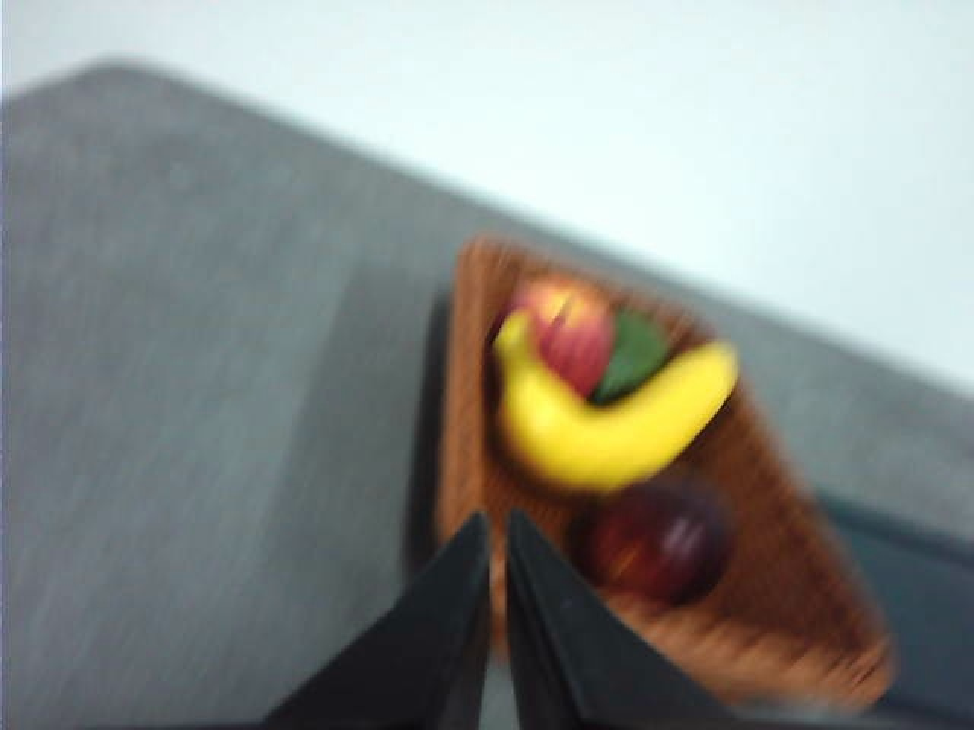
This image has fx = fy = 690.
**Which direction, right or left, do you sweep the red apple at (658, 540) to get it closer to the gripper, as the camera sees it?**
left

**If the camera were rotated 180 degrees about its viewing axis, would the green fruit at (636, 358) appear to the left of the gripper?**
yes

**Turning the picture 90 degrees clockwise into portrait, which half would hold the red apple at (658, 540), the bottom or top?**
bottom

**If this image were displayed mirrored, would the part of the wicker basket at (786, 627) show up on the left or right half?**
left

